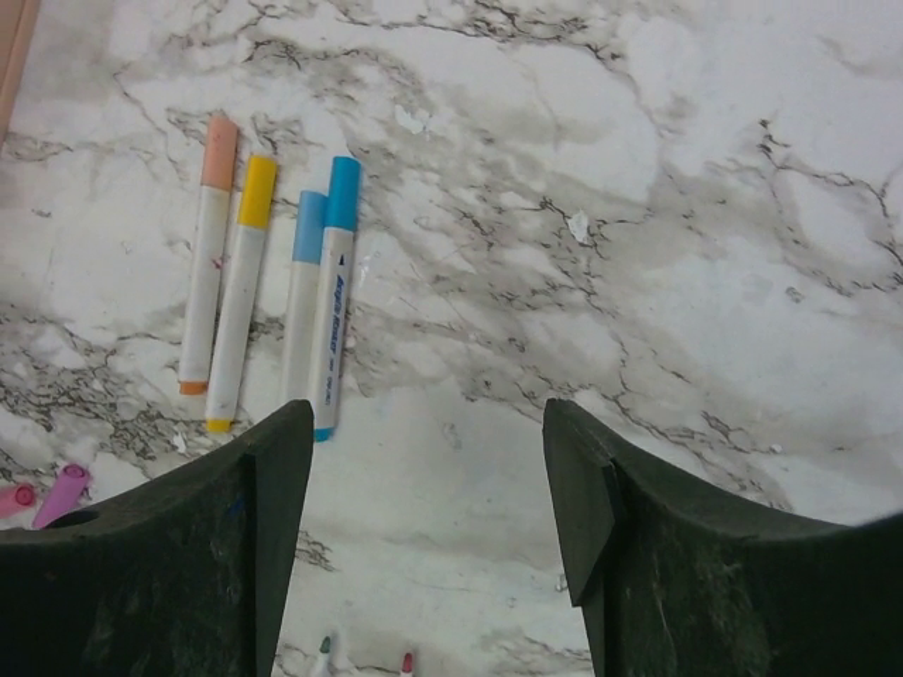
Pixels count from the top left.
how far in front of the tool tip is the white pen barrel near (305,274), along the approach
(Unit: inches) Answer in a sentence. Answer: Ignoring sideways offset, the white pen barrel near (305,274) is ahead of the fingertips along the approach axis by 3.7 inches.
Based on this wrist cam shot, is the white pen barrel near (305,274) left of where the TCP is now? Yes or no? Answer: Yes.
